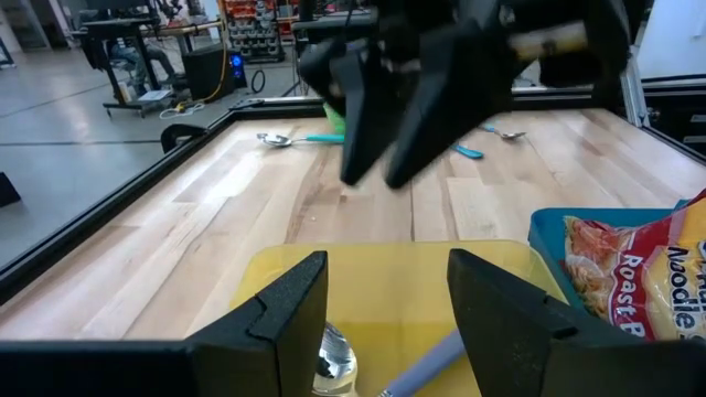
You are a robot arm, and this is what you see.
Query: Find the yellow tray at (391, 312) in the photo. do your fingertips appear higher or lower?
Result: higher
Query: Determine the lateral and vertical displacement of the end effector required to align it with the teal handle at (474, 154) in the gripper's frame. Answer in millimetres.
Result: right: 159 mm / down: 56 mm
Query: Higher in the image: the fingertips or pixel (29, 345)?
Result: the fingertips
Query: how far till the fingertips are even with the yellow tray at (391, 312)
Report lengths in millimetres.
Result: about 132 mm
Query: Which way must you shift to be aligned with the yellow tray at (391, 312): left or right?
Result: right
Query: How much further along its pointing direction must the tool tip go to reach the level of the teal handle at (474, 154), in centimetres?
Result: about 41.1 cm
